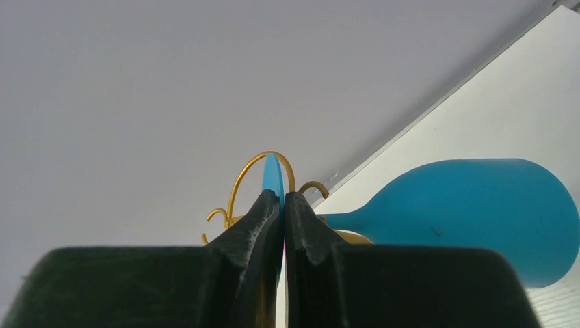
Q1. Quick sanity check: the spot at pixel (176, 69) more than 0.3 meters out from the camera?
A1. yep

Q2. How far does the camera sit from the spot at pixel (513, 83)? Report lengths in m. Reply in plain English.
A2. Looks like 0.41 meters.

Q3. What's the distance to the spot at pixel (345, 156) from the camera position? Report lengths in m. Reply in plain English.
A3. Its depth is about 0.59 meters.

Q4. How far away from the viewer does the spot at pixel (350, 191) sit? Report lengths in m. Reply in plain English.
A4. The spot at pixel (350, 191) sits about 0.59 meters away.

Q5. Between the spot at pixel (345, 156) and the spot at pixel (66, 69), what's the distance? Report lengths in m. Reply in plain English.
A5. Straight line: 0.46 meters.

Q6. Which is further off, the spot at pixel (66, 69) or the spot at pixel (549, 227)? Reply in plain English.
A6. the spot at pixel (66, 69)

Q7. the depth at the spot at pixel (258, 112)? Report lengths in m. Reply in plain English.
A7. Roughly 0.45 meters.

